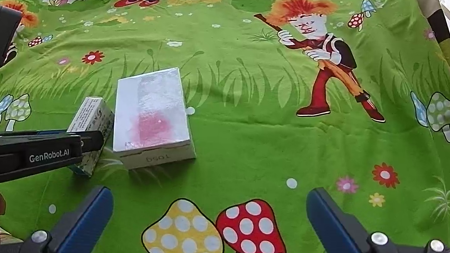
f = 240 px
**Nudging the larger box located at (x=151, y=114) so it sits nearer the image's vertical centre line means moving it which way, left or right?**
Right

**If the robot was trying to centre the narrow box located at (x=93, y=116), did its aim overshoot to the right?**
Yes

